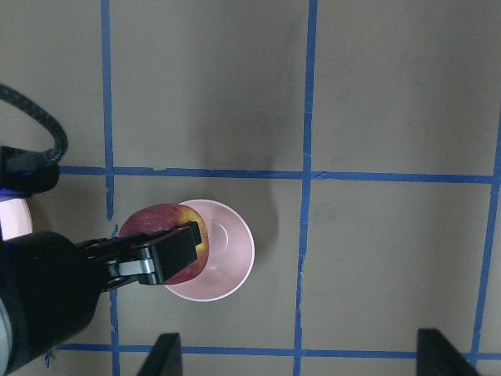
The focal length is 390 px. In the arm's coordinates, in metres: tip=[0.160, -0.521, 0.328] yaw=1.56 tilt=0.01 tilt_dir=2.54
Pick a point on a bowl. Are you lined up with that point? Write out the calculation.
Bowl: pixel (225, 270)
Spot straight below the gripper: (278, 222)
Error right in the image ≈ -0.069 m
Error up in the image ≈ -0.062 m
Image right, in the arm's axes = (cos(yaw), sin(yaw)) = (cos(1.56), sin(1.56)) = (0.011, 1.000)
Image up, in the arm's axes = (-sin(yaw), cos(yaw)) = (-1.000, 0.011)
Move = error right · image right + error up · image up = -0.069 · (0.011, 1.000) + (-0.062) · (-1.000, 0.011) = (0.061, -0.070) m
Goal = tip + move = (0.160, -0.521) + (0.061, -0.070) = (0.221, -0.591) m
Distance to move = √(0.061² + (-0.070)²) = 0.093 m
Lined up (within 0.02 m)? 0.093 ≥ 0.02, so no
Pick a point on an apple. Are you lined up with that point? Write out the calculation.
Apple: pixel (154, 220)
Spot straight below the gripper: (278, 222)
Error right in the image ≈ -0.111 m
Error up in the image ≈ 0.026 m
Image right, in the arm's axes = (cos(yaw), sin(yaw)) = (cos(1.56), sin(1.56)) = (0.011, 1.000)
Image up, in the arm's axes = (-sin(yaw), cos(yaw)) = (-1.000, 0.011)
Move = error right · image right + error up · image up = -0.111 · (0.011, 1.000) + 0.026 · (-1.000, 0.011) = (-0.027, -0.111) m
Goal = tip + move = (0.160, -0.521) + (-0.027, -0.111) = (0.133, -0.632) m
Distance to move = √((-0.027)² + (-0.111)²) = 0.114 m
Lined up (within 0.02 m)? 0.114 ≥ 0.02, so no
